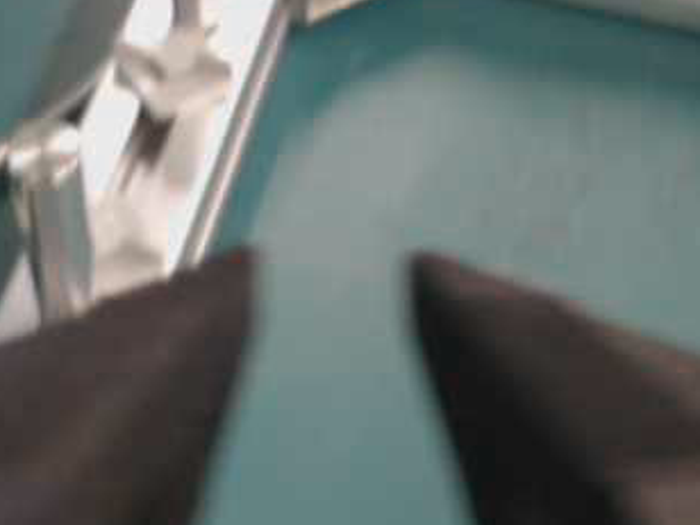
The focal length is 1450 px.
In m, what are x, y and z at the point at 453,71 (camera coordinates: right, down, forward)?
(0.025, -0.047, 0.355)

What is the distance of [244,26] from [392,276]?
0.064 meters

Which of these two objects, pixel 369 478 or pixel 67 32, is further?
pixel 67 32

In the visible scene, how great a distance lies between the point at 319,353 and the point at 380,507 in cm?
3.7

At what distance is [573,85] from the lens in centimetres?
35.5

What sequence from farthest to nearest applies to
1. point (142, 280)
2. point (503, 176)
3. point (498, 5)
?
point (498, 5) > point (503, 176) > point (142, 280)

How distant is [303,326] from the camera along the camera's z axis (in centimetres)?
31.1

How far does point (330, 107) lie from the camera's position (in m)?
0.345

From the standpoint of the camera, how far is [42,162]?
227 millimetres

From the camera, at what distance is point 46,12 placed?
35.6cm

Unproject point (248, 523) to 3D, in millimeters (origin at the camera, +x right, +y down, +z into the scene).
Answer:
(-20, 51, 284)

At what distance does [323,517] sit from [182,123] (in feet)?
0.282

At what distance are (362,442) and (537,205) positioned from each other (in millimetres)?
74

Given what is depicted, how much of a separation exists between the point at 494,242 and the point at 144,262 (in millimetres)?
88

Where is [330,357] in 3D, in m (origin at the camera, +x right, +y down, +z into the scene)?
(-0.004, 0.020, 0.307)

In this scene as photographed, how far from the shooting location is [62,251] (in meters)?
0.243

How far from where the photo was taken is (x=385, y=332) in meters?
0.311

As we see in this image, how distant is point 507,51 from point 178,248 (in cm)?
11.7

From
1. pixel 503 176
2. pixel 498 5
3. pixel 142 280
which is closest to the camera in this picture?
pixel 142 280

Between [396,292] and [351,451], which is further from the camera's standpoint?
[396,292]

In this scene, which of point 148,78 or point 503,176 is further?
point 503,176

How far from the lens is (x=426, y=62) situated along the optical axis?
1.166 ft

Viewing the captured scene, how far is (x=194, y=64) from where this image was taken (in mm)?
304
